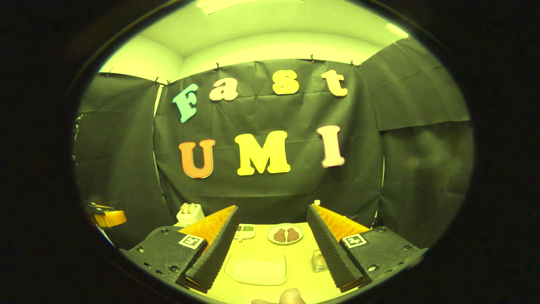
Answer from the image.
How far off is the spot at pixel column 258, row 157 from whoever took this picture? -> 89.9 cm.
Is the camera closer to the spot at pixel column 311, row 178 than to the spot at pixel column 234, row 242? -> No.
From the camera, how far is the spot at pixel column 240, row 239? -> 58.2 cm.
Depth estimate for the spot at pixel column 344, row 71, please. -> 87.3 cm.
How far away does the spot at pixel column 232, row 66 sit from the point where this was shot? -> 91.5 cm.
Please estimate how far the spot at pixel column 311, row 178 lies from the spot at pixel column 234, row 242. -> 65.8 cm.
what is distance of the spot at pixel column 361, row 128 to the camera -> 83.3 cm.
